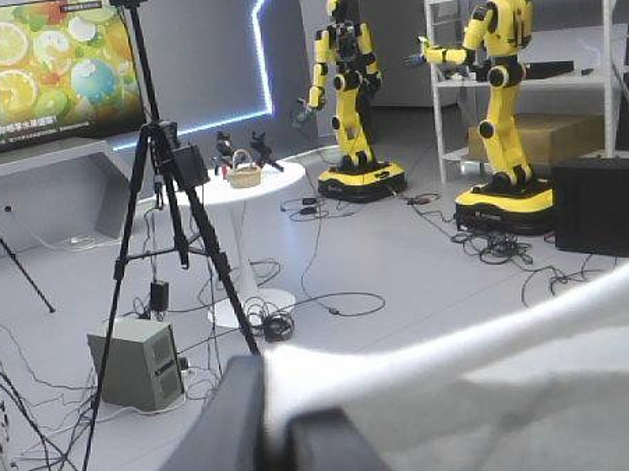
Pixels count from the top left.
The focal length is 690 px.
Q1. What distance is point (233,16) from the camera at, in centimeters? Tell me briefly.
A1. Point (233,16) is at a depth of 592.6 cm.

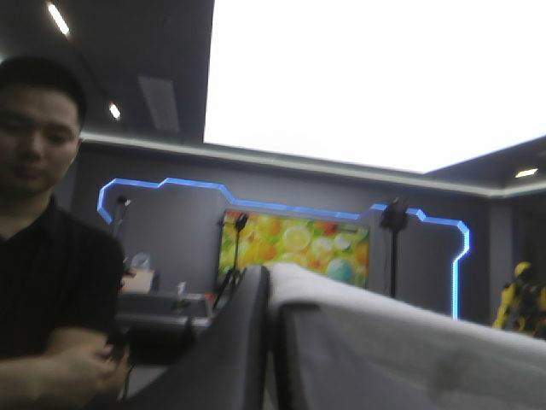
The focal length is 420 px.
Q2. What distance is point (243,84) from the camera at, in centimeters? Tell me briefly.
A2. Point (243,84) is at a depth of 284.0 cm.

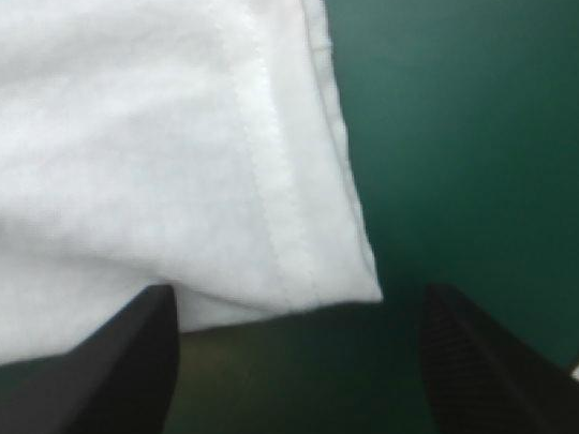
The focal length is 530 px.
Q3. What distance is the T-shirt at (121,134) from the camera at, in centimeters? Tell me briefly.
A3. The T-shirt at (121,134) is at a depth of 11.1 cm.

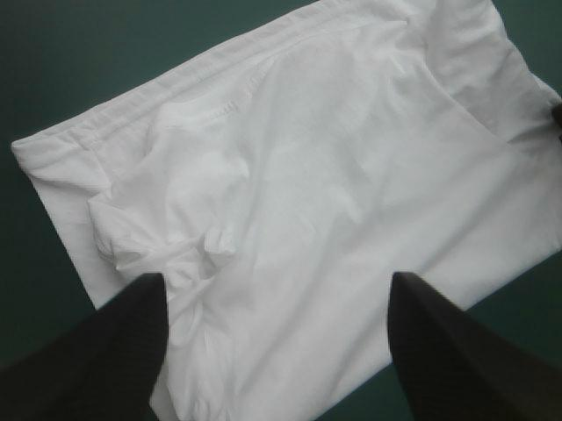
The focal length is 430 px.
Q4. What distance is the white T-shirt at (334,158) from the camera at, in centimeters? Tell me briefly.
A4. The white T-shirt at (334,158) is at a depth of 38.7 cm.

